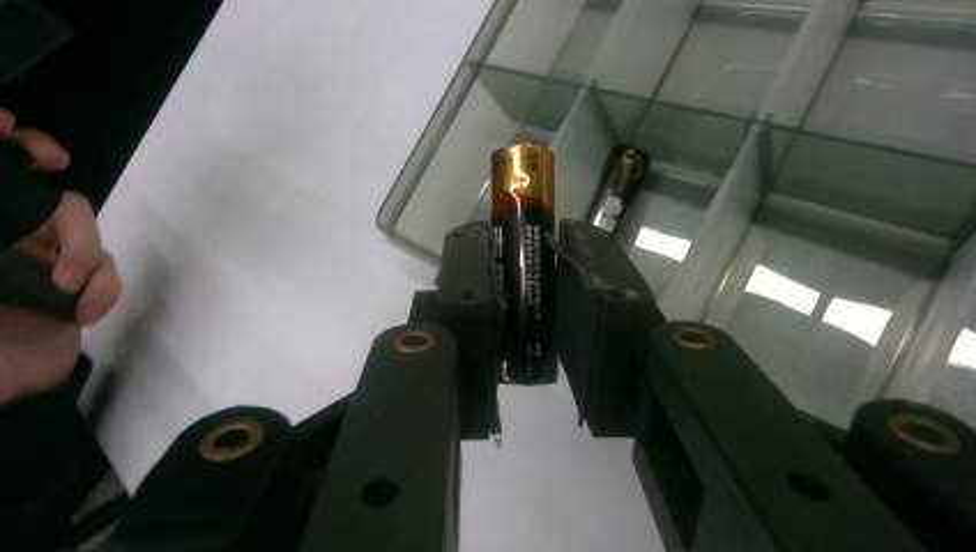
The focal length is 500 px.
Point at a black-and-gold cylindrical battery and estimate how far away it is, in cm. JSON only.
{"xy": [523, 164], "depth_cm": 10.1}
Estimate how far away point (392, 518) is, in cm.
4.5
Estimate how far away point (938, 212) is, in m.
0.12
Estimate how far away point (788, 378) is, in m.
0.14
